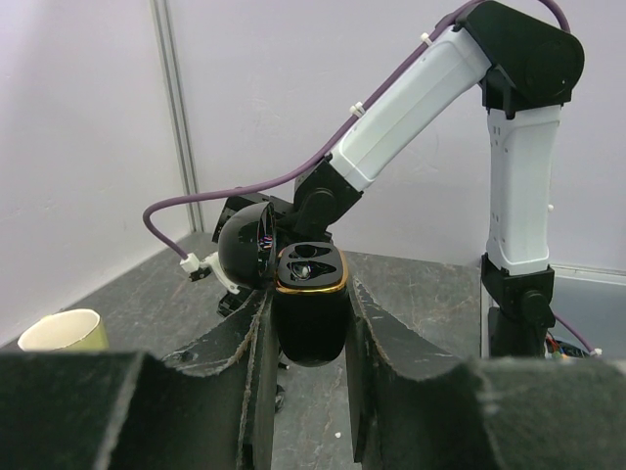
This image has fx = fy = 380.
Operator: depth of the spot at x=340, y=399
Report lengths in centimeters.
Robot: roughly 48.2 cm
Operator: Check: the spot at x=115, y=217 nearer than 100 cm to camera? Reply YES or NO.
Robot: YES
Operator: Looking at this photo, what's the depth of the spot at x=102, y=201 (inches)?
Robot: roughly 30.8 in
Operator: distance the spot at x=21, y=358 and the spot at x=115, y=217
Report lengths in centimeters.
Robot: roughly 88.4 cm
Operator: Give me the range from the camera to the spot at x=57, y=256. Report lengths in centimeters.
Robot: roughly 70.6 cm
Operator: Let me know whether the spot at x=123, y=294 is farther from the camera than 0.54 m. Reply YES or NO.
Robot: YES
